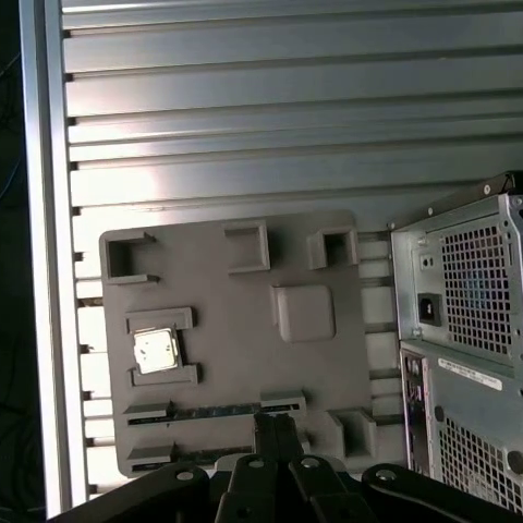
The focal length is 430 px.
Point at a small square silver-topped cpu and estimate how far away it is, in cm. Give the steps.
Pixel: (154, 343)
Endpoints: (153, 329), (157, 371)
Size in pixels = sqrt((157 - 153)^2 + (371 - 329)^2) = 42 px
Real size ≈ 3.4 cm
Distance = focal length * real size / size in pixels = 430 * 3.4 / 42 = 34.8 cm
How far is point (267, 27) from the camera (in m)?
0.38
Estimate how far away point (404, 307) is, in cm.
36.1
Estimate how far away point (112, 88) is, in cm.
37.5
